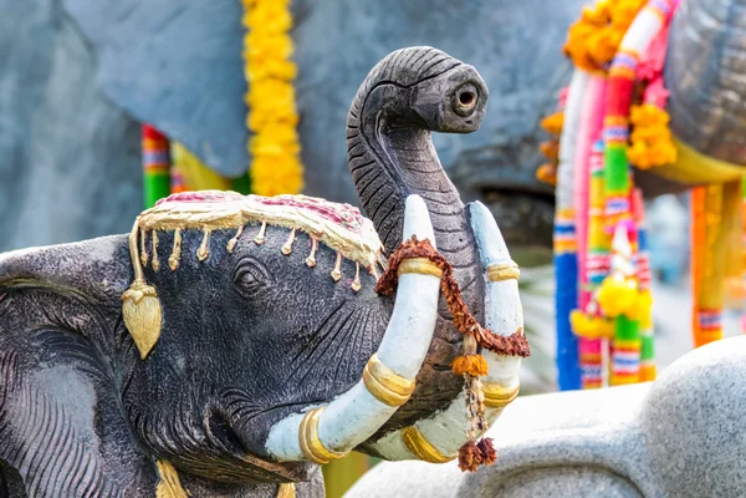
Seen from the camera, the gold tassel ornament at <141, 304> lies at a depth of 6.4 feet.
From the lens, the decorated headband is about 6.3 feet away.
The spot at <192, 325> appears at a camera distance of 6.4 feet.
